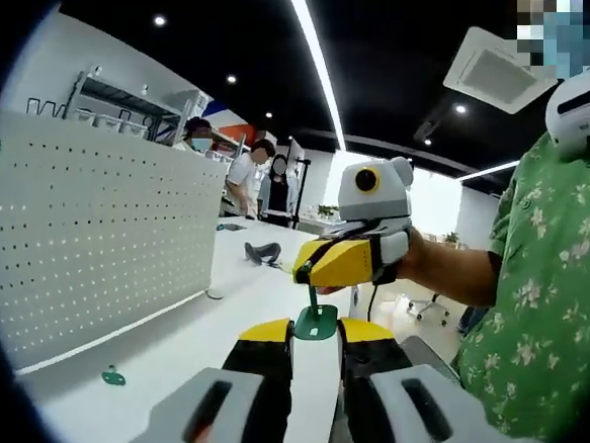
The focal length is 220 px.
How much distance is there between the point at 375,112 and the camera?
11.328 ft

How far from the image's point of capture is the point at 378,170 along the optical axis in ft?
0.665

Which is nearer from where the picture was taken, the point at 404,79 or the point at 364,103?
the point at 404,79

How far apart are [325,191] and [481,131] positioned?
4.214 metres

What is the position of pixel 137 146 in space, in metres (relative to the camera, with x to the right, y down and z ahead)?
(-0.276, -0.127, 0.278)

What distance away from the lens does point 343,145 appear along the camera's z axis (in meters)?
5.046

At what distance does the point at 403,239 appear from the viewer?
15.6 centimetres

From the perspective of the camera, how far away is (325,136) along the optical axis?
16.615 ft

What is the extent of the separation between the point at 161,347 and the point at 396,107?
159.25 inches

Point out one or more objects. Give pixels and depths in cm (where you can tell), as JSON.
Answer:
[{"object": "loose hook", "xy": [112, 377]}, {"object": "upright hook", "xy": [316, 316], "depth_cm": 11.4}]

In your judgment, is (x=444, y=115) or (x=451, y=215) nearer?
(x=444, y=115)

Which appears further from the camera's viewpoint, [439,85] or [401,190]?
[439,85]

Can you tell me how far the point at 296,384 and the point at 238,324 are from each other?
218 millimetres

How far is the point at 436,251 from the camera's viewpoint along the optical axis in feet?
0.799

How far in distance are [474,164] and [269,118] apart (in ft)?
17.192

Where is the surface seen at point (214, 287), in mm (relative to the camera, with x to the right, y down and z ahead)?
(-256, 206, 614)

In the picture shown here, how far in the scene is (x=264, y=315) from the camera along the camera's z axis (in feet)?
1.756

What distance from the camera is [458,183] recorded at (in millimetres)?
4467
